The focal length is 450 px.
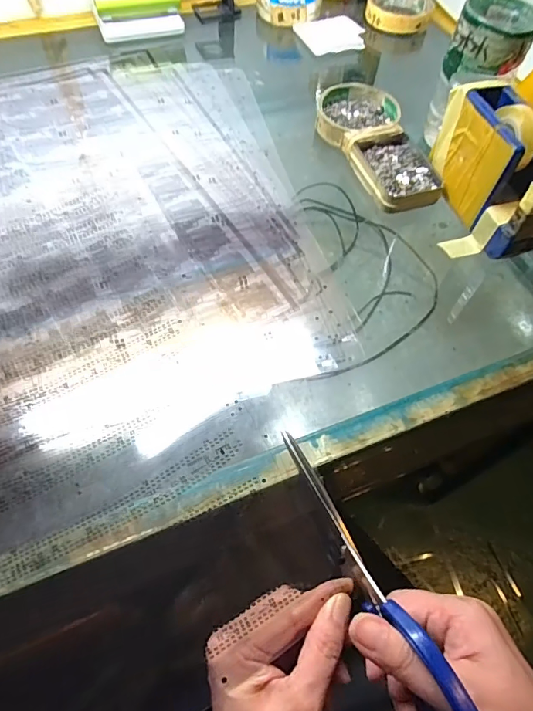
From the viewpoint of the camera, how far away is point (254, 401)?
30.9 cm

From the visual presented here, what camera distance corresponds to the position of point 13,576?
249 millimetres

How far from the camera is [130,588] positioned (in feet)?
1.368

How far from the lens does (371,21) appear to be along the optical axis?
0.617m

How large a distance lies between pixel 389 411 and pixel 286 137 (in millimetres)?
603

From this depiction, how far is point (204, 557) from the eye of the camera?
1.498 ft

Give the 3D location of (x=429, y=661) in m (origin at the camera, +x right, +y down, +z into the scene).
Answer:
(0.074, 0.139, 0.194)

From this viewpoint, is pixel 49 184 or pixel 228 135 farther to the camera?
pixel 228 135

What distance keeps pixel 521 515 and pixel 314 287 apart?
96.9 centimetres

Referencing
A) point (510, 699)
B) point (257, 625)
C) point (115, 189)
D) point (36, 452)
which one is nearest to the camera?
point (510, 699)

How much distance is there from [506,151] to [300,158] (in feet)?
1.452

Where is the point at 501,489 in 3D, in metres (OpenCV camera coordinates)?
(0.562, 0.322, 1.049)

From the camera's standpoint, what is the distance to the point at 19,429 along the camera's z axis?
291 mm

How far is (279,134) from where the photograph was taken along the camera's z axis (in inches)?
30.32

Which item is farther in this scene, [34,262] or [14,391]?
[34,262]

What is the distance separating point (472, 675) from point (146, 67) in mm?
630

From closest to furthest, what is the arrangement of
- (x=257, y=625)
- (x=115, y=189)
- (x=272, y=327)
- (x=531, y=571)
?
1. (x=257, y=625)
2. (x=272, y=327)
3. (x=115, y=189)
4. (x=531, y=571)

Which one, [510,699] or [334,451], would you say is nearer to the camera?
[510,699]

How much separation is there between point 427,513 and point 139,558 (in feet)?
2.784

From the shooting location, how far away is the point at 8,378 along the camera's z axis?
310mm

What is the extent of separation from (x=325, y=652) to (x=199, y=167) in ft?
1.352

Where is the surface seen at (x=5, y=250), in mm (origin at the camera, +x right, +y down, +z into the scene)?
(-211, -84, 371)

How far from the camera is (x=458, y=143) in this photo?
15.85 inches
